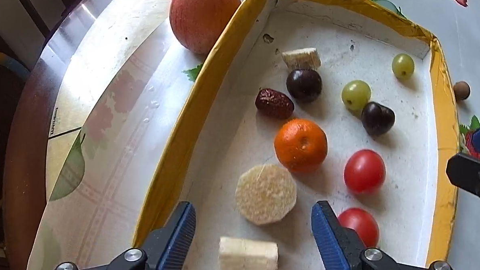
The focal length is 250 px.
The brown longan sits 19.0cm from the camera.
In this image, the depth of the red apple is roughly 17.8cm.
The object referred to as the red date is roughly 3.0cm long.
The real width of the red date is roughly 2.1cm.
The vector from the yellow-rimmed white tray at x=201, y=88 to the mandarin at x=299, y=144 has a length of 7.2cm.
